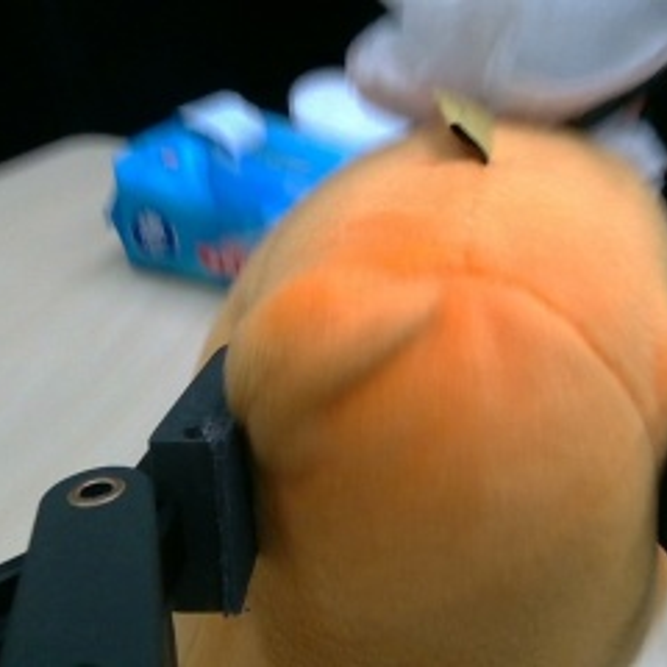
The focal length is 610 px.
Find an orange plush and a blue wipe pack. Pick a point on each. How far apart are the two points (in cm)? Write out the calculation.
Orange plush: pixel (448, 326), depth ≈ 6.7 cm
Blue wipe pack: pixel (220, 170), depth ≈ 33.8 cm
Difference across the image ≈ 13.8 cm
Depth difference = 33.8 - 6.7 = 27.1 cm
Straight-line distance = sqrt(difference across the image^2 + depth difference^2) = sqrt(13.8^2 + 27.1^2) = 30.4 cm
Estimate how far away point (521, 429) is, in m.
0.07
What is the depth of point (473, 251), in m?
0.07
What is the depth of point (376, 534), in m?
0.07
